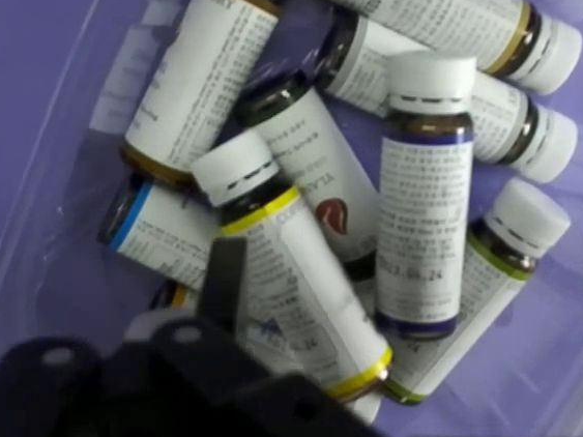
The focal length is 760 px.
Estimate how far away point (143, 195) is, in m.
0.218
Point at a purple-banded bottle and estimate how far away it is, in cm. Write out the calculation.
Location: (421, 227)
Edges: (414, 341), (434, 52)
Size in pixels = √((434 − 414)² + (341 − 52)²) = 290 px
True size ≈ 8.2 cm
Distance = focal length × true size ÷ size in pixels = 760 × 8.2 ÷ 290 = 21.5 cm
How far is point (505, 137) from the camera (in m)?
0.224
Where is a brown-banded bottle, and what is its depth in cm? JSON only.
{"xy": [206, 73], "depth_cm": 20.5}
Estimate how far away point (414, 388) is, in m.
0.235
